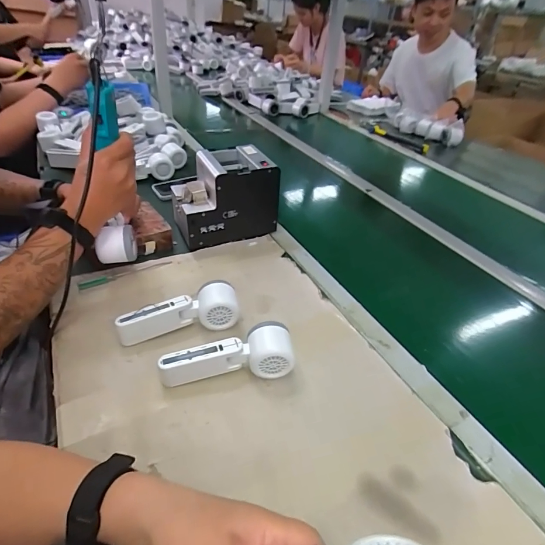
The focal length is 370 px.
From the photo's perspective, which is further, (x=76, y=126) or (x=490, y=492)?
(x=76, y=126)

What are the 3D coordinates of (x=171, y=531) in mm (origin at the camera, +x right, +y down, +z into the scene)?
(-63, 162, 228)

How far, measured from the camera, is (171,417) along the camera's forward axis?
420 mm

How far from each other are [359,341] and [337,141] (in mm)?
1067

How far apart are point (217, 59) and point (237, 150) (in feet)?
4.958

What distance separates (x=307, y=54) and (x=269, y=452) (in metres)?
2.254

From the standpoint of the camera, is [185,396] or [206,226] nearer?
[185,396]

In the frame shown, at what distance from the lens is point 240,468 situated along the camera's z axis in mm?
382

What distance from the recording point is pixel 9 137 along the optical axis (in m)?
0.962

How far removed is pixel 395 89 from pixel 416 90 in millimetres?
105

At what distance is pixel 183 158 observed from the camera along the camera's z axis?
91.7 centimetres

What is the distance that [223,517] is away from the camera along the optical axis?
0.235m

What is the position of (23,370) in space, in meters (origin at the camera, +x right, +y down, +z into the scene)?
(-0.415, 0.163, 0.610)

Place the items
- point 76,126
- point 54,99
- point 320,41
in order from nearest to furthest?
point 76,126
point 54,99
point 320,41

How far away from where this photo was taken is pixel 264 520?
0.244m

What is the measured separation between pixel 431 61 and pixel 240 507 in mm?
1705

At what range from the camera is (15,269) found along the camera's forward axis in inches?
17.38

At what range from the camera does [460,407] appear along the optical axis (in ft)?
1.490

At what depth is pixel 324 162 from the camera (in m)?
1.063

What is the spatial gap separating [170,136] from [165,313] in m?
0.634

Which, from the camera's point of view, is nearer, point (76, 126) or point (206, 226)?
point (206, 226)

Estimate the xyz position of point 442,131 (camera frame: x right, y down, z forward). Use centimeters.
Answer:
(56.7, -47.0, 122.2)

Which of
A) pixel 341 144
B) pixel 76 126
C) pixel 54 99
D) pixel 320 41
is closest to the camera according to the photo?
pixel 76 126
